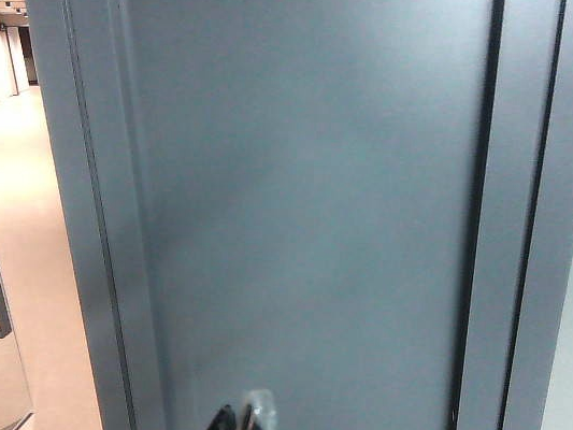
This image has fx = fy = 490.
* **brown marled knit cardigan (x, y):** brown marled knit cardigan not found
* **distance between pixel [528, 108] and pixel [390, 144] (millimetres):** 72
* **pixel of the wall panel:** [300, 204]
